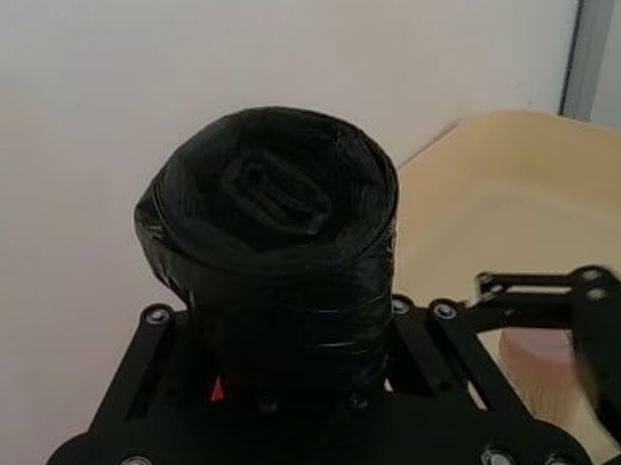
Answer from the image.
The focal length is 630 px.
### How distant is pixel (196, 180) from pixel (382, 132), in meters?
0.36m

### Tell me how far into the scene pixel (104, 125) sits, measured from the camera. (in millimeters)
253mm

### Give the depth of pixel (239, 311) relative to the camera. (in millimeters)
121mm

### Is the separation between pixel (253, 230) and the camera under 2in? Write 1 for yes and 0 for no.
0

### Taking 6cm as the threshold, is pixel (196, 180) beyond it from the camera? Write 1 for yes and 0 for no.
1

